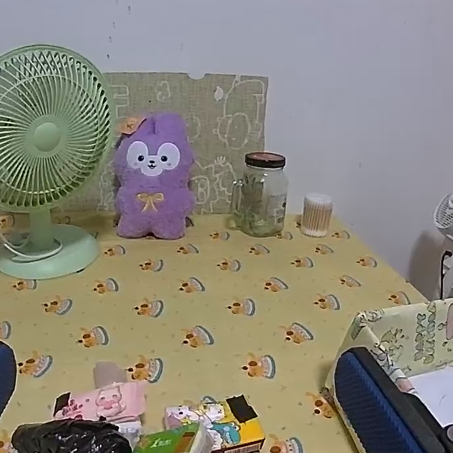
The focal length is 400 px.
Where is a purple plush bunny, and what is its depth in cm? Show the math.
Position in the image: (153, 180)
Edge pixels: (152, 115), (155, 238)
Apparent span = √((155 − 152)² + (238 − 115)²) = 123 px
Real span ≈ 22.1 cm
Distance = focal length × real span / apparent span = 400 × 22.1 / 123 = 71.9 cm
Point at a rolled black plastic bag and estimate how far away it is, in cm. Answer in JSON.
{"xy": [71, 448], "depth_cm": 25.2}
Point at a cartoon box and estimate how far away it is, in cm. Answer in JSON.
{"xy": [222, 425], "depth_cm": 29.3}
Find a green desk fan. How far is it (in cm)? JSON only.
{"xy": [32, 160], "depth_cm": 45.6}
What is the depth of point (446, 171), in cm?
81.9
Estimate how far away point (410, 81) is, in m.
0.732
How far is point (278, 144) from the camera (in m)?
0.767
